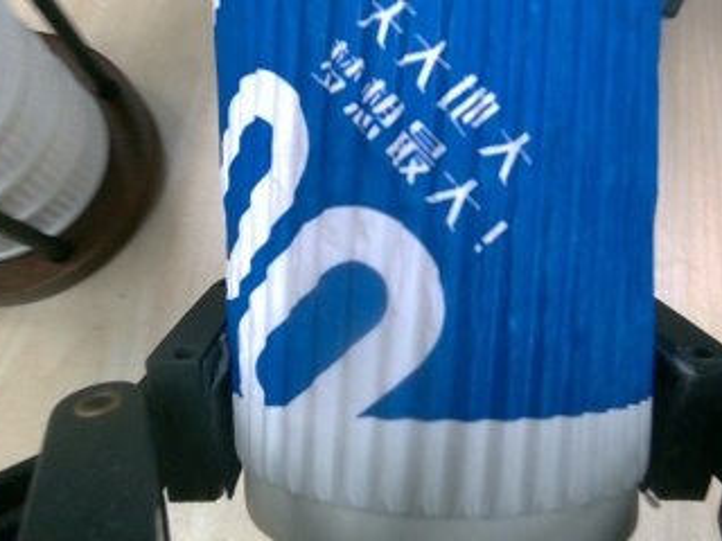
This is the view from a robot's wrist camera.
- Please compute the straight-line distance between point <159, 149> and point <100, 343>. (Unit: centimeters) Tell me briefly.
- Just about 7.5 centimeters.
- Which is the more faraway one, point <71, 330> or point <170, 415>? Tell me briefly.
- Point <71, 330>, I'd say.
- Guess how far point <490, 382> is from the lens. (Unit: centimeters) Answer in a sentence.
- Point <490, 382> sits about 5.4 centimeters away.
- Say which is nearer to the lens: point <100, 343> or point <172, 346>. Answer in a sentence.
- Point <172, 346> is closest.
